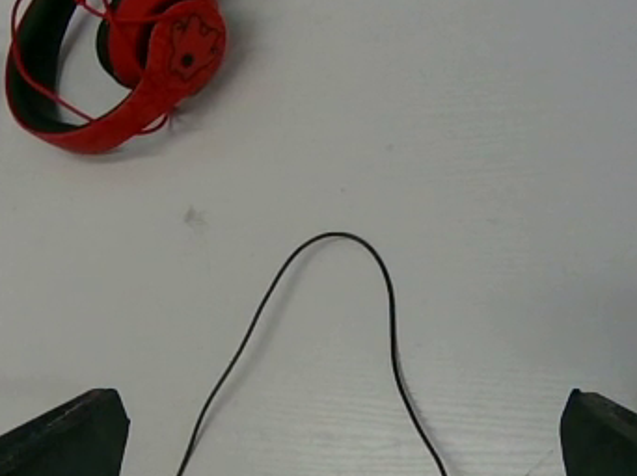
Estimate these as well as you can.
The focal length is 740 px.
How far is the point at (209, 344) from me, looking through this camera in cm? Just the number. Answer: 46
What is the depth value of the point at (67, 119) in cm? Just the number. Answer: 58
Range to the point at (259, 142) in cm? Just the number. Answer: 50
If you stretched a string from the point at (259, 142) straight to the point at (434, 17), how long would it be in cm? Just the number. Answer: 14
